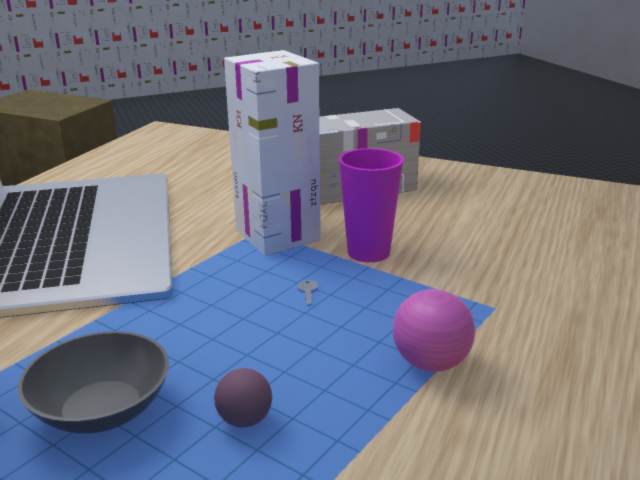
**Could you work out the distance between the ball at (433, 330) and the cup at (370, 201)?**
0.205 m

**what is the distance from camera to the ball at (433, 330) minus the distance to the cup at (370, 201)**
-0.170 m

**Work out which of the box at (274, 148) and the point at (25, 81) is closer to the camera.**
the box at (274, 148)

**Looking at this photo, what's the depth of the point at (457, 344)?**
0.549 m

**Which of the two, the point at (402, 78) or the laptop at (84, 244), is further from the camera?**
the point at (402, 78)

